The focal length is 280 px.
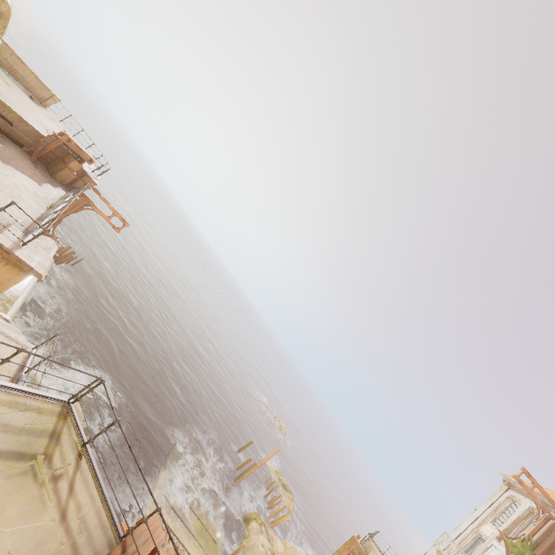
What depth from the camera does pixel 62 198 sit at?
14.1 m

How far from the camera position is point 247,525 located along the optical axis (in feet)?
81.6

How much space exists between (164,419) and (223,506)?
29.3ft

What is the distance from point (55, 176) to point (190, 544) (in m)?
23.3

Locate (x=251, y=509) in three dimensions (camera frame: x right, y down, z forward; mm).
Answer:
(-2735, 24804, 29672)

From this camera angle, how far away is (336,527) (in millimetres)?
55312

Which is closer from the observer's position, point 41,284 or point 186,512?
point 186,512

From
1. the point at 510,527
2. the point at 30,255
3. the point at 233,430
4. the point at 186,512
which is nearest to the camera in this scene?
the point at 30,255

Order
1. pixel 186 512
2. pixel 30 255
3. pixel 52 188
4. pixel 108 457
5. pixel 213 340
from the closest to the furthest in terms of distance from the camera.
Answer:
pixel 30 255 → pixel 52 188 → pixel 108 457 → pixel 186 512 → pixel 213 340

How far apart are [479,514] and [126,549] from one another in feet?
98.1

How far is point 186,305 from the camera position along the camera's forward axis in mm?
64188

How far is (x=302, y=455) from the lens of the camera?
233 ft

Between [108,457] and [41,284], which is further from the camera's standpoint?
[41,284]

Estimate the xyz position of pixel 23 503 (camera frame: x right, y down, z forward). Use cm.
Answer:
(-455, 405, 498)

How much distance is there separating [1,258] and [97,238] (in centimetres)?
3806

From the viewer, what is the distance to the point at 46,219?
36.0 ft

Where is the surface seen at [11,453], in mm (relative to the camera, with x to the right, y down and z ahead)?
(-5085, 3376, 5309)

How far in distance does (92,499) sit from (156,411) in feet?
72.0

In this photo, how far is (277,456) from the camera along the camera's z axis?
50.7m

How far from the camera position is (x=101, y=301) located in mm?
29750

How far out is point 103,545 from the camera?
572 cm

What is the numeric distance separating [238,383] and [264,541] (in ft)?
122

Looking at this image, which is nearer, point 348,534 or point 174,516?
point 174,516
